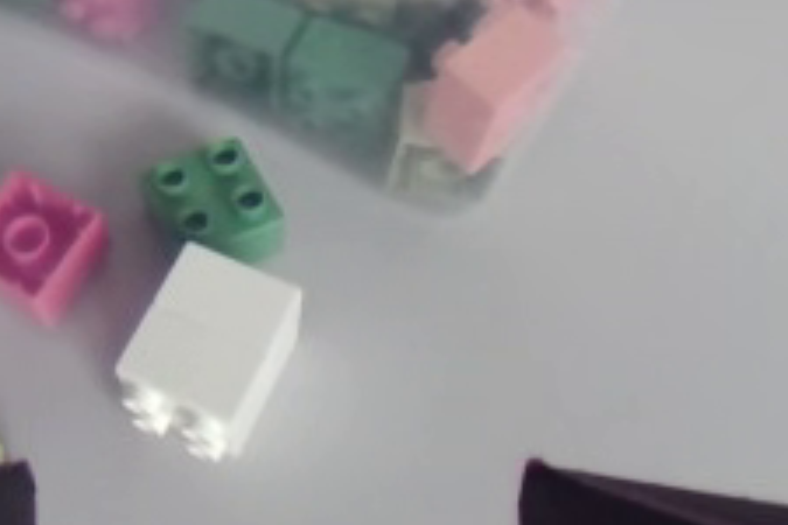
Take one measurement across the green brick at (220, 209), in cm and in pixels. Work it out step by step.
Physical size ≈ 3.1 cm
Edges: (168, 236), (268, 185)
Apparent size = √((268 − 168)² + (236 − 185)²) = 112 px
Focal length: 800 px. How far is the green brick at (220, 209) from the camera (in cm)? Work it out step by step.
Distance from the camera = focal length × physical size / apparent size = 800 × 3.1 / 112 = 22.1 cm
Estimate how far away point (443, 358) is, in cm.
21.9
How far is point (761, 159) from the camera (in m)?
0.257
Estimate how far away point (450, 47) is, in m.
0.173
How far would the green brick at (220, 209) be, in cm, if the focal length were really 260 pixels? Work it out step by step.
Distance from the camera = focal length × physical size / apparent size = 260 × 3.1 / 112 = 7.2 cm
